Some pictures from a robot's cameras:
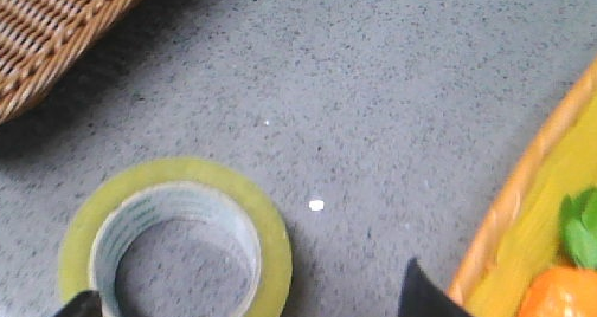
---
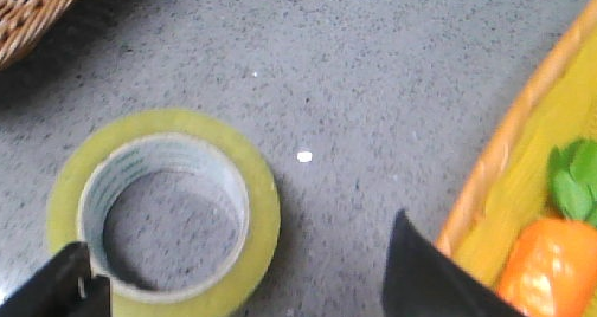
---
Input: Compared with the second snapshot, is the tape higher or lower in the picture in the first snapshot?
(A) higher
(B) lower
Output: (B)
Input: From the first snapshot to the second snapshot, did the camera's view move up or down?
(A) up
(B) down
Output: (B)
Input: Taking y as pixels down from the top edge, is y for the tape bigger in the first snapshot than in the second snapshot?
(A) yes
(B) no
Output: (A)
